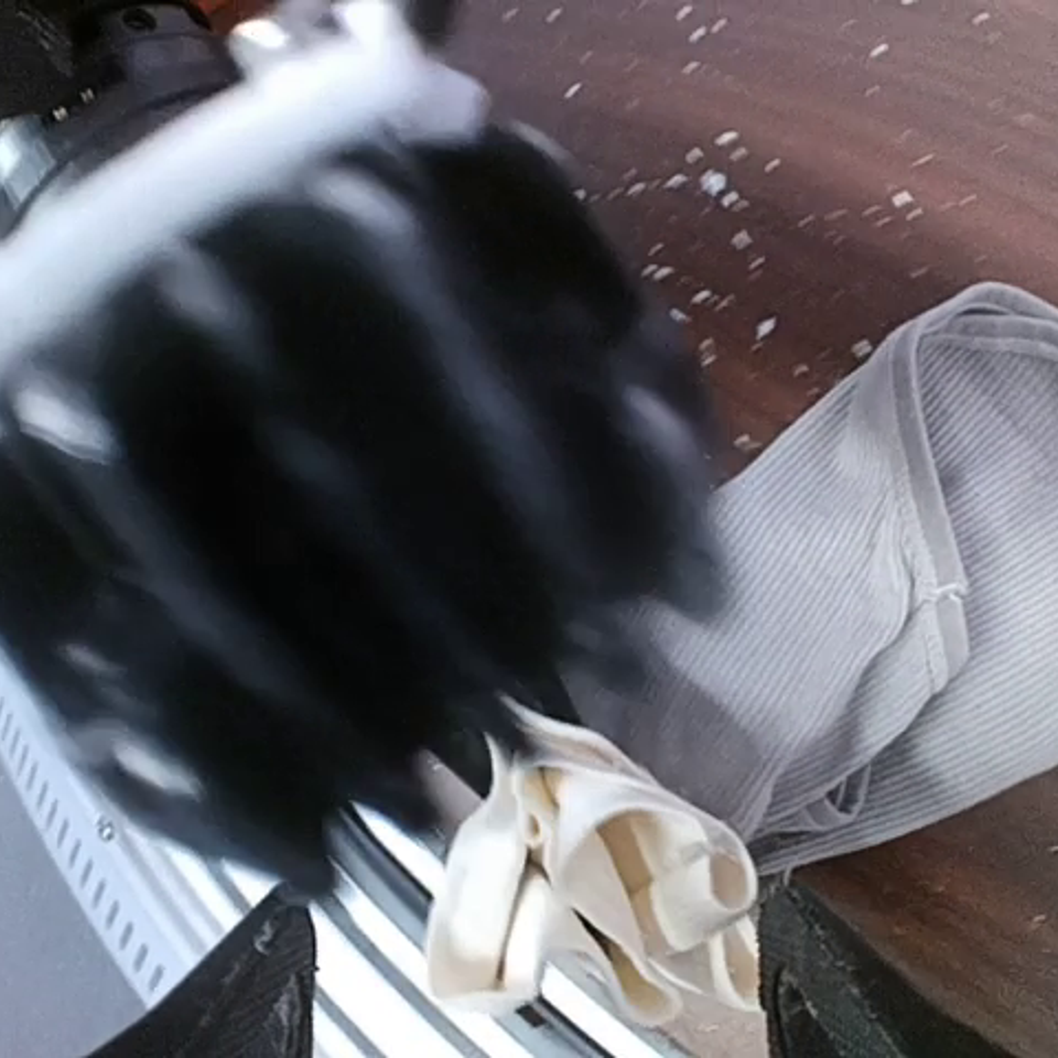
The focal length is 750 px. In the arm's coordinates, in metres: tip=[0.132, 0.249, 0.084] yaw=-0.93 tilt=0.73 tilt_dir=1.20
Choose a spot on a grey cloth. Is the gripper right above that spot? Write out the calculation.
Grey cloth: at (973, 549)
Going straight down, the gripper lands at: (580, 895)
Offset right in the picture ≈ 0.069 m
Offset up in the picture ≈ 0.056 m
Picture right, in the arm's axes = (cos(yaw), sin(yaw)) = (cos(-0.93), sin(-0.93)) = (0.598, -0.802)
Picture up, in the arm's axes = (-sin(yaw), cos(yaw)) = (0.802, 0.598)
Move = offset right · picture right + offset up · picture up = 0.069 · (0.598, -0.802) + 0.056 · (0.802, 0.598) = (0.086, -0.022) m
Goal = tip + move = (0.132, 0.249) + (0.086, -0.022) = (0.218, 0.227) m
Length of the move = √(0.086² + (-0.022)²) = 0.089 m
Lined up (within 0.02 m)? 0.089 ≥ 0.02, so no
